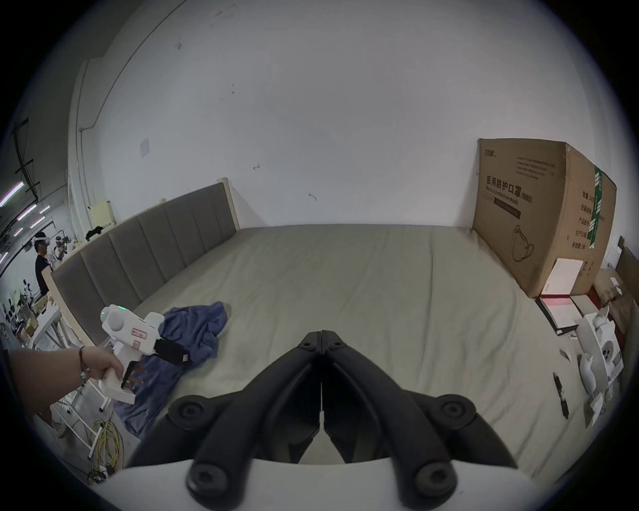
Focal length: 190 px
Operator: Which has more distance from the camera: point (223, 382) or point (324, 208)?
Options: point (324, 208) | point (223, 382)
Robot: point (324, 208)
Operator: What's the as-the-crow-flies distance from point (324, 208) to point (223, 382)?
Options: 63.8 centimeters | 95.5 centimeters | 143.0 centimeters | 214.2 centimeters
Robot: 95.5 centimeters
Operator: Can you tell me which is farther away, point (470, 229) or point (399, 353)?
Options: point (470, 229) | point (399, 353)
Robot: point (470, 229)
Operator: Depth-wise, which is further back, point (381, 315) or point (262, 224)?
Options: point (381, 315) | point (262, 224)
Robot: point (262, 224)
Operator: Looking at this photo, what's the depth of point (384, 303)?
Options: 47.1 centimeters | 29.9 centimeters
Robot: 47.1 centimeters
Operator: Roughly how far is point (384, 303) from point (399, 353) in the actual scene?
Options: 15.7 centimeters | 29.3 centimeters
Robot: 15.7 centimeters
